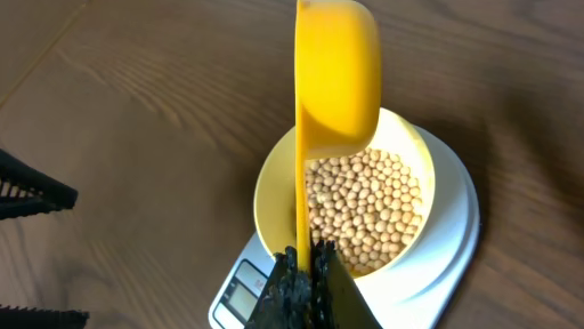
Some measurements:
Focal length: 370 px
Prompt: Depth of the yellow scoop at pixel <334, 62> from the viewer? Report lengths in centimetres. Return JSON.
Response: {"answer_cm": 11.4}

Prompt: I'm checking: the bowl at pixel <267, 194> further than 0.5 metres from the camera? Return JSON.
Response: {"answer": false}

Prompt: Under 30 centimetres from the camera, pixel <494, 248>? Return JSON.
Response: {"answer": true}

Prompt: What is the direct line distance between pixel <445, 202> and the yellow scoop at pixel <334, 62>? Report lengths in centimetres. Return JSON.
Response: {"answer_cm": 16.3}

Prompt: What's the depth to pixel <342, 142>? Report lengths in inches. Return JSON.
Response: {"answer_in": 4.7}

